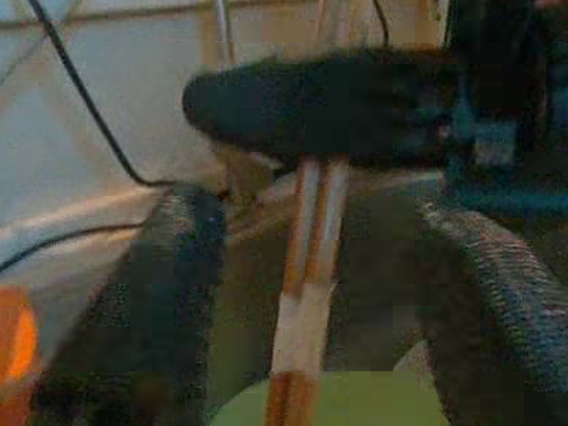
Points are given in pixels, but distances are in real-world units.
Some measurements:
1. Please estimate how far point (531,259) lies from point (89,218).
Around 471 millimeters.
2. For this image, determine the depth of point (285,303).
Roughly 139 millimeters.
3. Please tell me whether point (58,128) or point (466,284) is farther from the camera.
Point (58,128) is deeper.
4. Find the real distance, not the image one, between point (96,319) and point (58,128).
It's about 442 millimeters.
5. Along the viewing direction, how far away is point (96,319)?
Point (96,319) sits about 66 millimeters away.
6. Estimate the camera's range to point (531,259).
Approximately 79 millimeters.
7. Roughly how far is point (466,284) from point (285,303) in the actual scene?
Close to 67 millimeters.
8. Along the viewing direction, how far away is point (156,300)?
Depth: 68 millimeters.
